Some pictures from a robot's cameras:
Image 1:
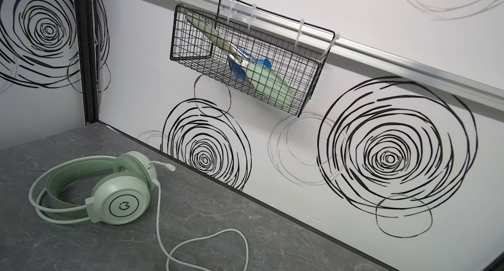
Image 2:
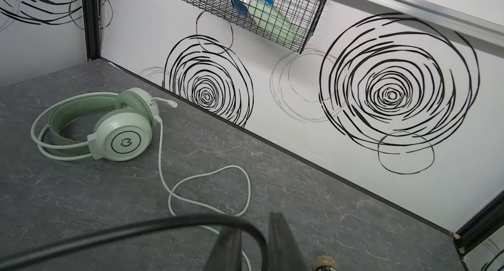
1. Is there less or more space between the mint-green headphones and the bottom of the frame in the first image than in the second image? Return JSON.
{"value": "less"}
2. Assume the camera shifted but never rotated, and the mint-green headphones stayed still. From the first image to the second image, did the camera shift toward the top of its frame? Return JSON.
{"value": "no"}
